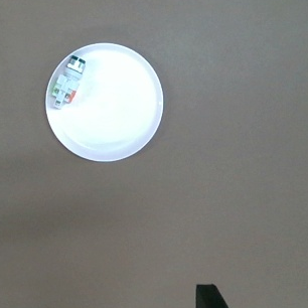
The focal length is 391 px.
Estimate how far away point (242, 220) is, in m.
0.65
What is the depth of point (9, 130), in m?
0.64
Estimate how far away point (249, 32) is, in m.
0.61
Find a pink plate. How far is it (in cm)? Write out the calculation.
Position in the image: (119, 125)
Opposite edges: (45, 102), (163, 102)
Size in pixels = 163 - 45 = 118 px
True size ≈ 18.5 cm
Distance from the camera = focal length × true size / size in pixels = 391 × 18.5 / 118 = 61.3 cm
